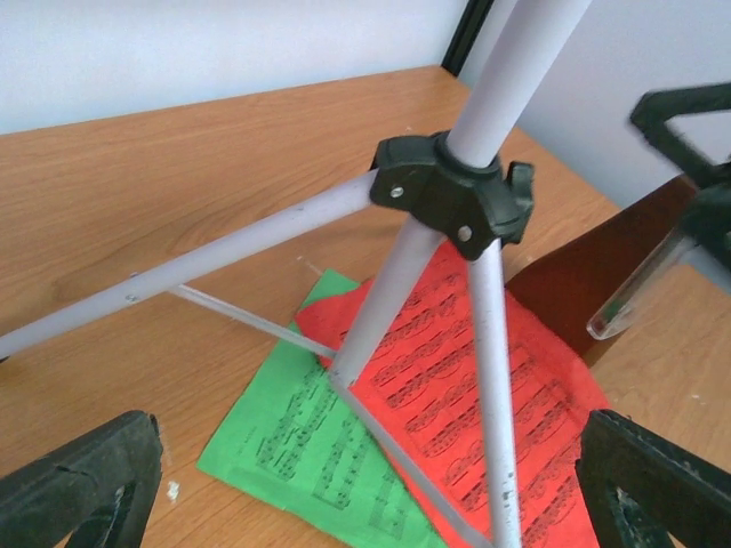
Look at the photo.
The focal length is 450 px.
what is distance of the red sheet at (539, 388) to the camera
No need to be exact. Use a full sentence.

The distance between the lens and the red sheet at (539, 388) is 40 cm.

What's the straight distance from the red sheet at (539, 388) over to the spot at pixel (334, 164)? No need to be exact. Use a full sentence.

The Euclidean distance from the red sheet at (539, 388) to the spot at pixel (334, 164) measures 33 cm.

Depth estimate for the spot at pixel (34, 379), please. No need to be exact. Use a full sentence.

The range from the camera to the spot at pixel (34, 379) is 30 cm.

